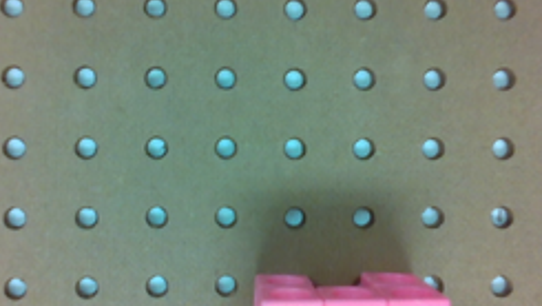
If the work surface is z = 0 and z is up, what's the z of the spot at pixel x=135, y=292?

0 millimetres

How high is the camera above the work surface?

238 millimetres

